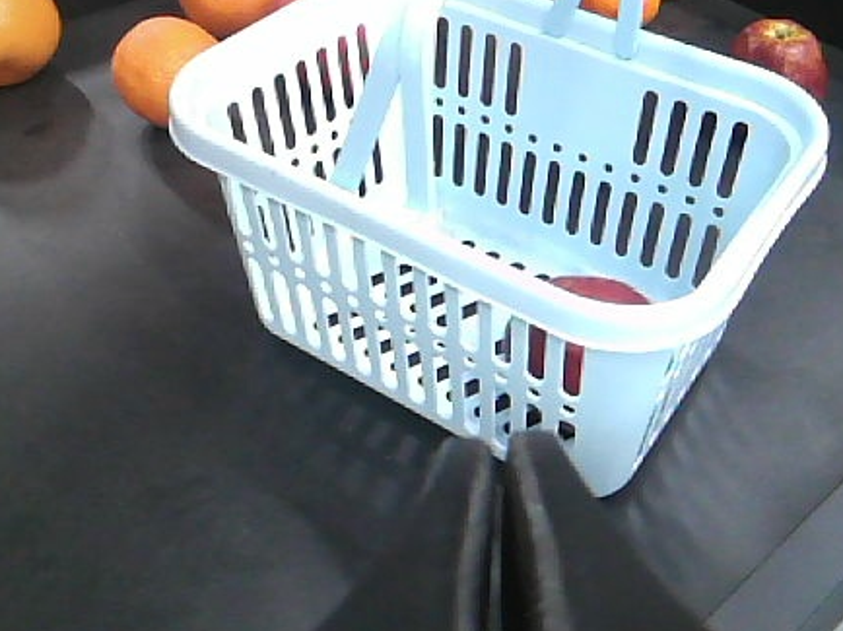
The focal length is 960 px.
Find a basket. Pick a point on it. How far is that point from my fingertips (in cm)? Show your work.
Where the fingertips would meet: pixel (507, 503), depth ≈ 12.0 cm
Basket: pixel (350, 292), depth ≈ 45.3 cm
Forward = object depth - fingertip depth = 45.3 - 12.0 = 33.3 cm
Right of the fingertips ≈ -7.3 cm
Down from the fingertips ≈ -1.7 cm
Straight-line distance = sqrt(forward^2 + right^2 + down^2) = sqrt(33.3^2 + (-7.3)^2 + (-1.7)^2) = 34.1 cm
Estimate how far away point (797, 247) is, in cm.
59.4
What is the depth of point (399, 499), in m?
0.457
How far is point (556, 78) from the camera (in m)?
0.521
